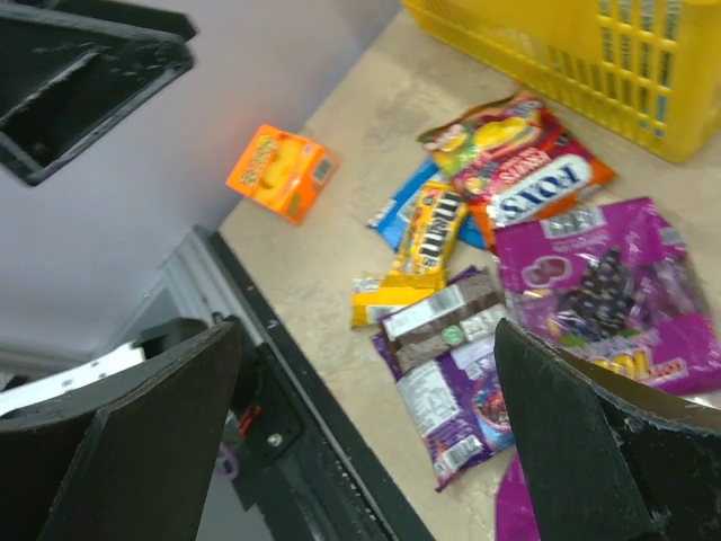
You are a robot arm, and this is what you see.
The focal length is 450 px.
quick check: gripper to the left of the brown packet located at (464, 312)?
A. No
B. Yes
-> B
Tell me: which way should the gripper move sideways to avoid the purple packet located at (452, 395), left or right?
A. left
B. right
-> A
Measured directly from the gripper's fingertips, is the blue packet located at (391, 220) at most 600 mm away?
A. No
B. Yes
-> B
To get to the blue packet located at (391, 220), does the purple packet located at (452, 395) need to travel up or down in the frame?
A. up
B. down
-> A
